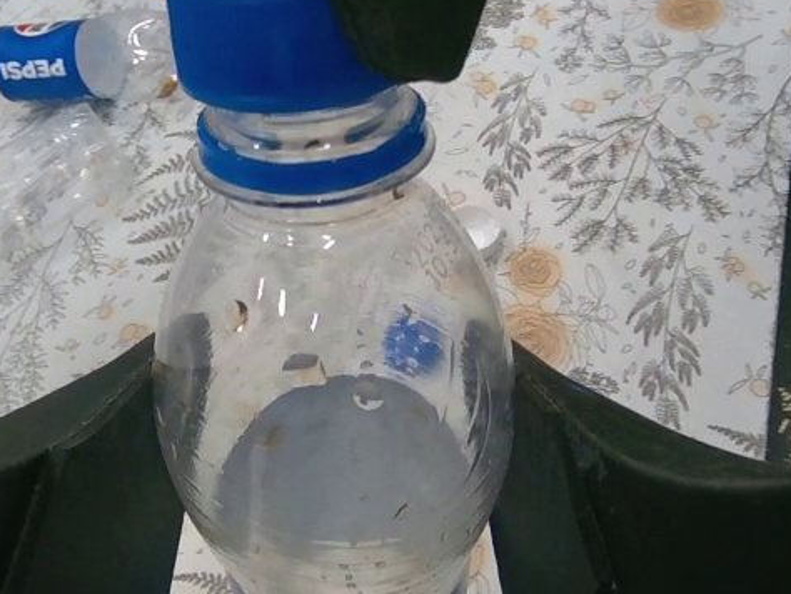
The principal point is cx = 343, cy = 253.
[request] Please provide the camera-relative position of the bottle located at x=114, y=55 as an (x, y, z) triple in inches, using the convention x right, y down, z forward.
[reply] -6.6, -5.6, 18.6
